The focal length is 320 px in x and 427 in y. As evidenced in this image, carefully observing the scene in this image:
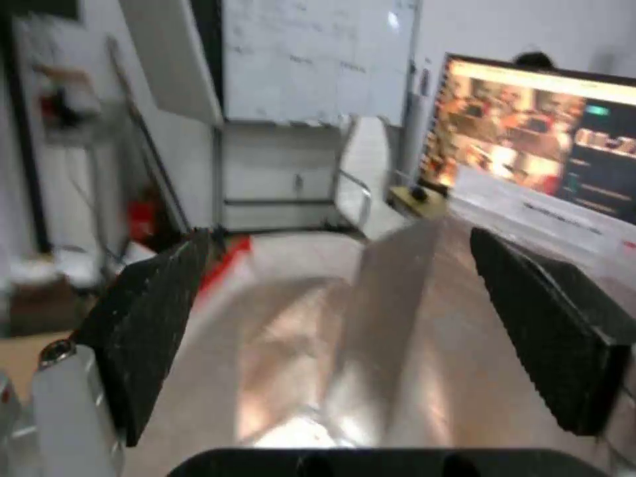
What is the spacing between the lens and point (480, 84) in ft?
3.56

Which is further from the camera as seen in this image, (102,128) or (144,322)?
(102,128)

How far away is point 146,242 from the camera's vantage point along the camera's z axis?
230.2cm

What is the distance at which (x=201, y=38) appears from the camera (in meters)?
1.39

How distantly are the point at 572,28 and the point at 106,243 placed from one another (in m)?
4.30

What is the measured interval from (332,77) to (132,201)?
1676 mm

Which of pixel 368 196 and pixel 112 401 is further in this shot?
pixel 368 196

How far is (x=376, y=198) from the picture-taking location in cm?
248.8

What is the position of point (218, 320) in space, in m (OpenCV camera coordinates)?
(-0.070, 0.044, 0.226)

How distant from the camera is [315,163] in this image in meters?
3.01

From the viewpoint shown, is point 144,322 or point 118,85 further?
point 118,85

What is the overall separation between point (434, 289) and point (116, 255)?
2.05 metres

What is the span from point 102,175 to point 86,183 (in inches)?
7.25

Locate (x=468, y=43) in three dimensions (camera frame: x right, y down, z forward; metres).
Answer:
(1.382, -1.338, 2.935)

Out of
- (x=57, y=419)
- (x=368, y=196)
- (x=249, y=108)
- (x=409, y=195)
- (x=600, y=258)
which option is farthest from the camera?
(x=249, y=108)

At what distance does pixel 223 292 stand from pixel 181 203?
269.3 cm

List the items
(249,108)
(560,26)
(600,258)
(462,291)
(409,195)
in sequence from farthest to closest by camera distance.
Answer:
(560,26), (249,108), (409,195), (462,291), (600,258)

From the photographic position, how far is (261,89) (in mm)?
2438

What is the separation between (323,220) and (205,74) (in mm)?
1919

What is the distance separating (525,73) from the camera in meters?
1.01

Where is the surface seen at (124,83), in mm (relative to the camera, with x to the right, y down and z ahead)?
(-1353, -808, 2229)

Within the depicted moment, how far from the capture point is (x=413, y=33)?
274.3 cm

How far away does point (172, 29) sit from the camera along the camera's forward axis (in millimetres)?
1290
